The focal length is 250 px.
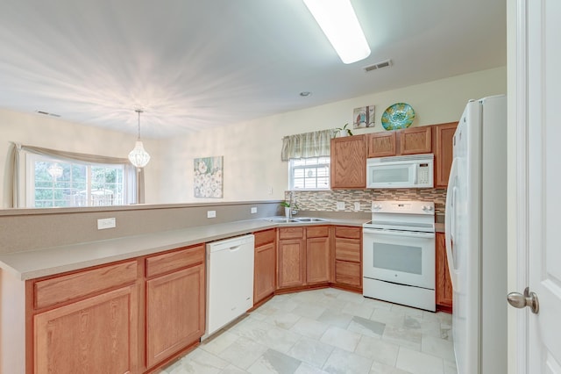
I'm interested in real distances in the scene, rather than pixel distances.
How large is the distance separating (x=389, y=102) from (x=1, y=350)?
160 inches

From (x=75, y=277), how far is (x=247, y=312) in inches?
63.7

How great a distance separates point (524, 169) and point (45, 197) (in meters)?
6.07

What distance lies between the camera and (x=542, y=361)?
647mm

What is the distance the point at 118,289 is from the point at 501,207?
202 cm

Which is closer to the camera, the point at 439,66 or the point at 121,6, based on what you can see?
the point at 121,6

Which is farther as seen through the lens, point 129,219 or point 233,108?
point 233,108

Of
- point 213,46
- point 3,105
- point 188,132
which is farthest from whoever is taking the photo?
point 188,132

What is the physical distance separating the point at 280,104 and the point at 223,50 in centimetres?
149

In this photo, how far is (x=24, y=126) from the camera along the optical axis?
4016 millimetres

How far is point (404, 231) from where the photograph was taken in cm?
262

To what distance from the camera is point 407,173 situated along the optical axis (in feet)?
9.12

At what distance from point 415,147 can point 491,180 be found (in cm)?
181

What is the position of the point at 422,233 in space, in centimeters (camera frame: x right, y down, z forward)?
(145, 48, 251)

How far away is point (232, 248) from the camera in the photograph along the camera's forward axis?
7.19 ft

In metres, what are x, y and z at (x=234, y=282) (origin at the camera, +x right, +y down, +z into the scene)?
(-0.41, 0.86, 2.21)

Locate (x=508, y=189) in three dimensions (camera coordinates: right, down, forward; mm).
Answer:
(834, 8, 897)

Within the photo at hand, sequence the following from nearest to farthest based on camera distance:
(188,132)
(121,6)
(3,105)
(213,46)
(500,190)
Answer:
(500,190) < (121,6) < (213,46) < (3,105) < (188,132)

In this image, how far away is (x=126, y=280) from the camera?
1473 mm

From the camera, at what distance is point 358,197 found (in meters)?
3.43

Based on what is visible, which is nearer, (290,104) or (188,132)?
(290,104)

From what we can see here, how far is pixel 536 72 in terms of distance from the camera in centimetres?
68

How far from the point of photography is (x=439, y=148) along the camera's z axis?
266 centimetres
